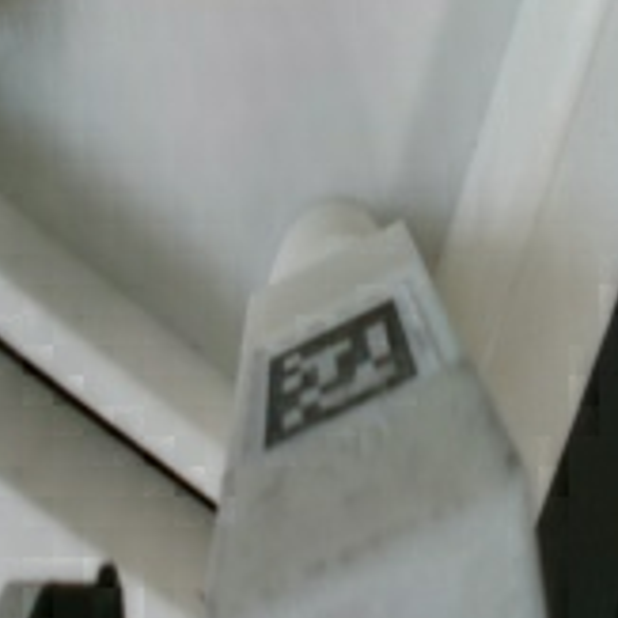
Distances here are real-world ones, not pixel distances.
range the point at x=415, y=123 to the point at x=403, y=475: 8.9 cm
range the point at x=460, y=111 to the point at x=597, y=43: 3.4 cm
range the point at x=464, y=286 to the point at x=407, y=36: 3.6 cm
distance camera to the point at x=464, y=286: 13.1 cm
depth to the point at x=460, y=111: 14.2 cm
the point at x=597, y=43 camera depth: 11.5 cm
